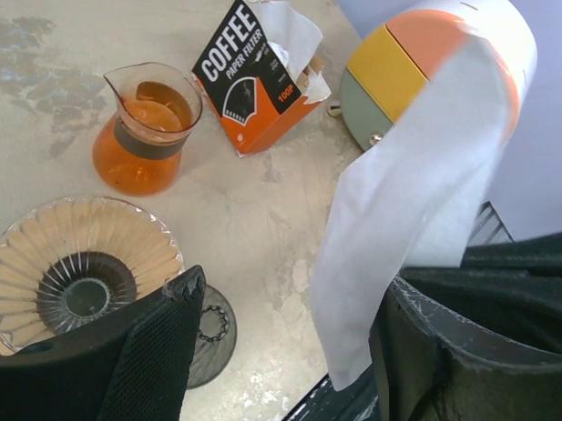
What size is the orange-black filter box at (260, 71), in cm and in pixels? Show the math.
Real size: about 14.3 cm
Edges: (220, 25), (301, 118)
Apparent size = sqrt((301 - 220)^2 + (118 - 25)^2) = 123 px
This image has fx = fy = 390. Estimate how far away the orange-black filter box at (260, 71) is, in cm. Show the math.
Distance = focal length * real size / apparent size = 390 * 14.3 / 123 = 45.3 cm
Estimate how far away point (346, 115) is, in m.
0.598
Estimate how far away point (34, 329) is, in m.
0.214
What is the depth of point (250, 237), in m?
0.483
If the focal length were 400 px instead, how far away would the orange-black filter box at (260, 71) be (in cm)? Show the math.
Distance = focal length * real size / apparent size = 400 * 14.3 / 123 = 46.5 cm
